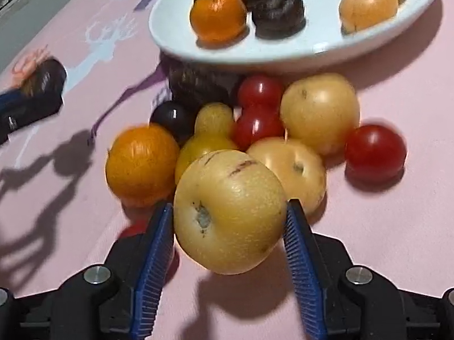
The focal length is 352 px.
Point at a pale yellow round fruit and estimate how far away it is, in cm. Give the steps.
Position in the image: (230, 211)
Endpoints: (201, 265), (256, 159)
Size in pixels = sqrt((256 - 201)^2 + (265 - 159)^2) = 119 px
Physical size: about 4.1 cm
Depth = focal length * physical size / size in pixels = 352 * 4.1 / 119 = 12.1 cm
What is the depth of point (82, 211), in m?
0.216
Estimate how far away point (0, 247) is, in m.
0.217
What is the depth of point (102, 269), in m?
0.078
